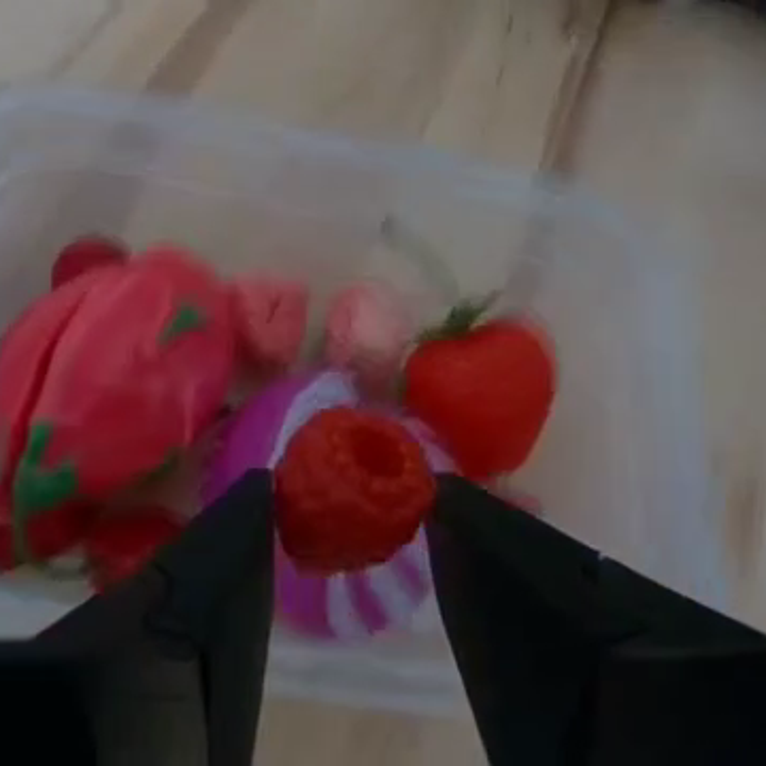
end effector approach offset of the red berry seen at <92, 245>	0.085 meters.
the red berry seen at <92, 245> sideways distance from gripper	0.062 meters to the left.
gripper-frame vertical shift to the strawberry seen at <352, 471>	0.013 meters up.
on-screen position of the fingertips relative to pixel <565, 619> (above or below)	Above.
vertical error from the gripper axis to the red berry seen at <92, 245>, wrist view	0.029 meters up.
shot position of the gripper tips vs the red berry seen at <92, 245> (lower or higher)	Lower.
